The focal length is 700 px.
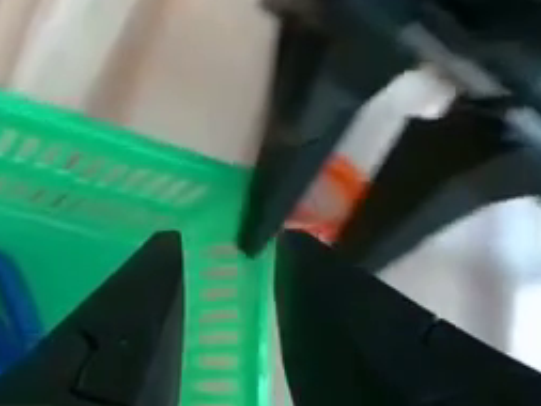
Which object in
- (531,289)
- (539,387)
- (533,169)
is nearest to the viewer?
(539,387)

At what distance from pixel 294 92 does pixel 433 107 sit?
0.21m

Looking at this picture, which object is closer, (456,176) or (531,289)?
(456,176)

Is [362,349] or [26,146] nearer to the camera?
[362,349]

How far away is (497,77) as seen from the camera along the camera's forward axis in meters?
0.20

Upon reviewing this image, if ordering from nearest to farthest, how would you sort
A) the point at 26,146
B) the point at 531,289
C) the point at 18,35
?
the point at 26,146, the point at 18,35, the point at 531,289

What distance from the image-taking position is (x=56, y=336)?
70mm

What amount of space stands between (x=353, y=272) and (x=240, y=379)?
12.1 cm

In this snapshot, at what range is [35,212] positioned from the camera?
226 mm

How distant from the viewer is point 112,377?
0.06 m

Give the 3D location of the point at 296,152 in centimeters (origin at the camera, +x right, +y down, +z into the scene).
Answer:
(0.7, -1.4, 19.6)

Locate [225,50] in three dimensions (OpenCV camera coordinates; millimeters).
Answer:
(-20, -68, 306)

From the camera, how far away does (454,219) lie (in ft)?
0.72

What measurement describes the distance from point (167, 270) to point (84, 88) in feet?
0.60

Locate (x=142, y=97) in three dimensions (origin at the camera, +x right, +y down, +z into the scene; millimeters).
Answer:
(-51, -42, 270)

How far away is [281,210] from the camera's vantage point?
0.20 metres

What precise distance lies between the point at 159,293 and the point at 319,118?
0.12 metres

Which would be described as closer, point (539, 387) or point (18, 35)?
point (539, 387)

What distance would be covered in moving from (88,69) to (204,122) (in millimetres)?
54

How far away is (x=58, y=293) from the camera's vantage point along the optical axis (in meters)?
0.23

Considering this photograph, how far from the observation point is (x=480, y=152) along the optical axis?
0.21 meters

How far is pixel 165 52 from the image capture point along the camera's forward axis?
11.18 inches
